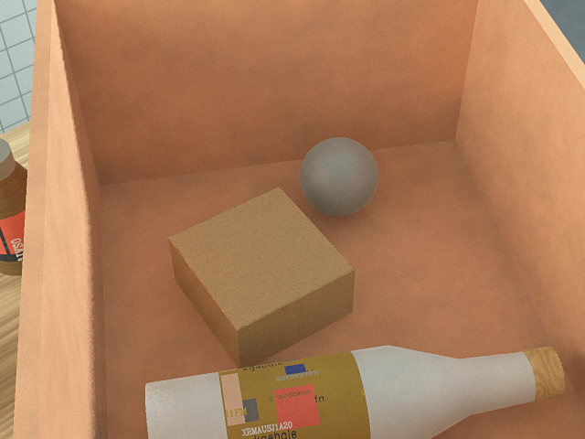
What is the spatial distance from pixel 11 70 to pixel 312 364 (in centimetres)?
66.0

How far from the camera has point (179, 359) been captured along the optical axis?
0.533 meters

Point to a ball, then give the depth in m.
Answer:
(338, 176), 0.578 m

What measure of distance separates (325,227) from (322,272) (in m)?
0.093

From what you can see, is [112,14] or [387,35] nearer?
[112,14]

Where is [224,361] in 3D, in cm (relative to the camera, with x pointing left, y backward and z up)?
(4.3, -53.1, -9.0)

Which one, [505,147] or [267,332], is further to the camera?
[505,147]

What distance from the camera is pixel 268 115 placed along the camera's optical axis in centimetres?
62.4

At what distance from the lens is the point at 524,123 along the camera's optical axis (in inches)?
21.04

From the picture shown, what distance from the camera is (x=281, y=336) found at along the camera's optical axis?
0.524 metres

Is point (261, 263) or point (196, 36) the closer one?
point (261, 263)

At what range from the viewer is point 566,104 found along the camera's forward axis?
473mm

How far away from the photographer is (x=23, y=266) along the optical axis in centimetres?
36.8

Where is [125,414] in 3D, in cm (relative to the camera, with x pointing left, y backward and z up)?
(10.0, -50.6, -11.7)

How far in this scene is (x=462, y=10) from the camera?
587 mm

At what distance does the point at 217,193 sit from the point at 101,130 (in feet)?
0.318

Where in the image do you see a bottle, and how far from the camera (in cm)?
(350, 395), 44.6 cm

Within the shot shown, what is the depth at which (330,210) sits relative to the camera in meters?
0.593

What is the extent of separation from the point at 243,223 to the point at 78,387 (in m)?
0.174
